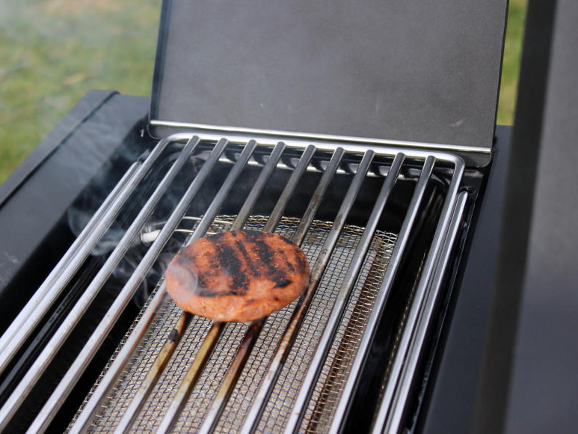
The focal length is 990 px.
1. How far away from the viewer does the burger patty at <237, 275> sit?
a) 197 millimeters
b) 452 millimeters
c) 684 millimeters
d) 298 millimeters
c
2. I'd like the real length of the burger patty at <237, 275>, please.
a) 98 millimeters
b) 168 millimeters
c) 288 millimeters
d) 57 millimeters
a
